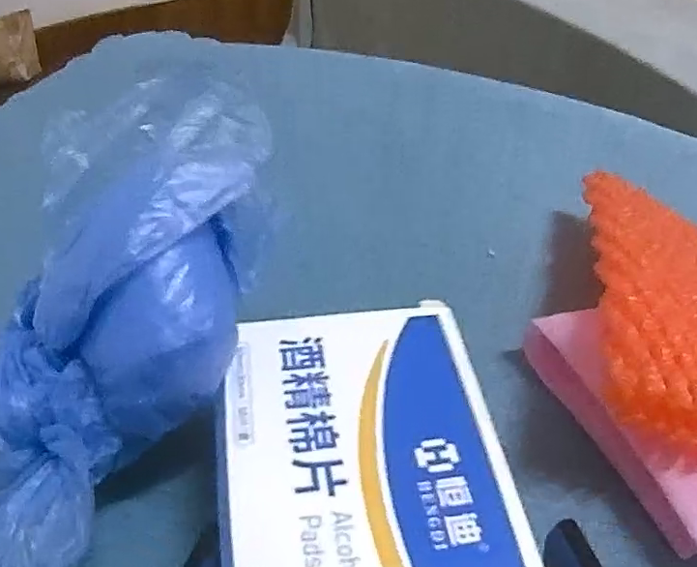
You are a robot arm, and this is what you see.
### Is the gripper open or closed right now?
It looks open, with its two dark tips spread apart at the bottom edge of the view.

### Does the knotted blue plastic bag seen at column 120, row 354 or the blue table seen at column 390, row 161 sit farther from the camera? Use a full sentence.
Of the knotted blue plastic bag seen at column 120, row 354 and the blue table seen at column 390, row 161, the camera is farther from the blue table.

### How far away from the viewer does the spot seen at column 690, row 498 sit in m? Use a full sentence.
Along the camera's viewing axis, the spot seen at column 690, row 498 is 0.116 meters out.

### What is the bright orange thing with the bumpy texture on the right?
It's a bumpy orange piece of what looks like knitted or mesh material, resting on a pink block.

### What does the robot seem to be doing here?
It seems to be reaching for or handling the box of alcohol pads on the table.

